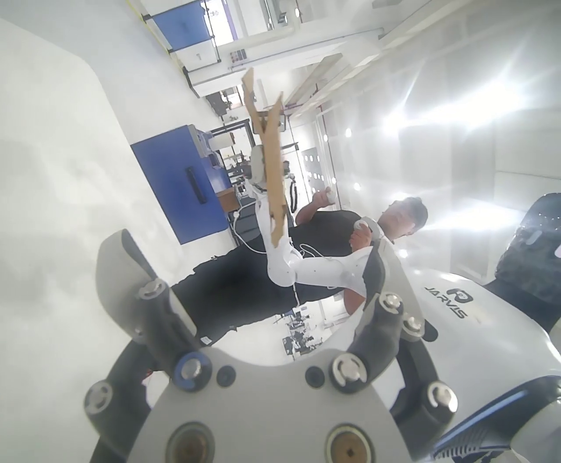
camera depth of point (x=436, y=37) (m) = 3.96
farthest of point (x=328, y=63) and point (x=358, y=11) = point (x=328, y=63)
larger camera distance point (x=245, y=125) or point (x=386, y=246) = point (x=245, y=125)
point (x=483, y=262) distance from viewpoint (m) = 4.29
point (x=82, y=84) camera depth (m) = 0.44
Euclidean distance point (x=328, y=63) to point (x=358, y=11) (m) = 1.60
